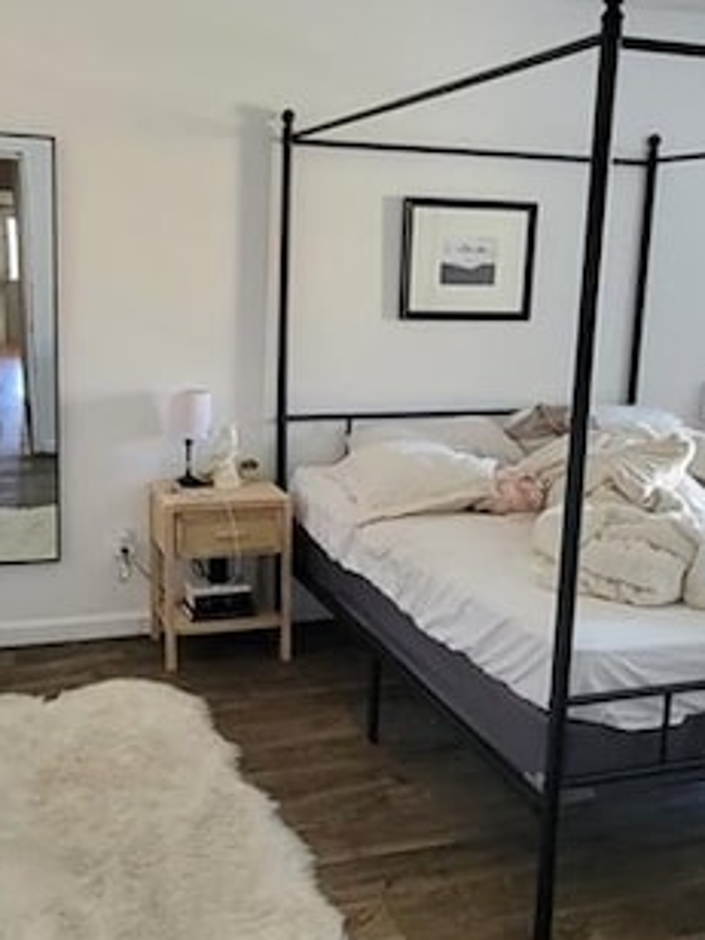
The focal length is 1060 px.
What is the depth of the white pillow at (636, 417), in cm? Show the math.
Edges: (593, 415), (686, 423)
True span ≈ 35.7 cm
Apparent span = √((686 − 593)² + (423 − 415)²) = 93 px
Distance from the camera = focal length × true span / apparent span = 1060 × 35.7 / 93 = 406.9 cm
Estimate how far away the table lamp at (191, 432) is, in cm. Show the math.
Edges: (191, 389), (191, 485)
True span ≈ 35.9 cm
Apparent span = 485 − 389 = 96 px
Distance from the camera = focal length × true span / apparent span = 1060 × 35.9 / 96 = 396.4 cm
